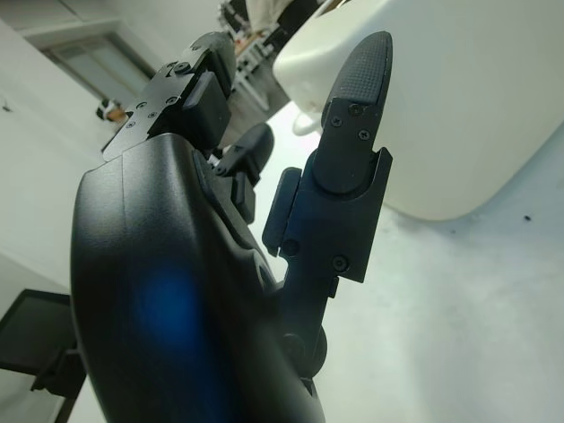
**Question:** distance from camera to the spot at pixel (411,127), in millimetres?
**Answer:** That's 140 mm.

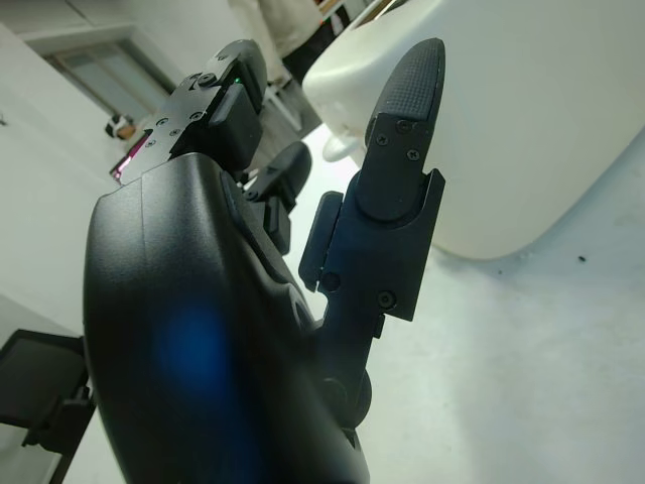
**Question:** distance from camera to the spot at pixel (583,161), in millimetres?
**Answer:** That's 157 mm.

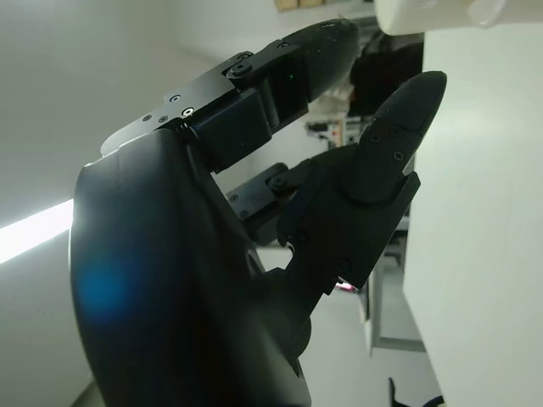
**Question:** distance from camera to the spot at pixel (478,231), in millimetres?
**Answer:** That's 355 mm.

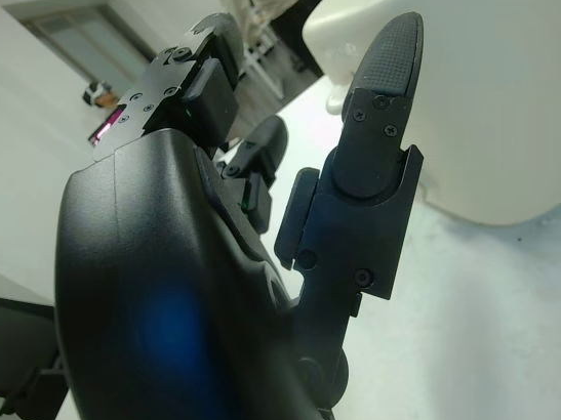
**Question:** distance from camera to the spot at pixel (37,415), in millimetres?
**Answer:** That's 775 mm.

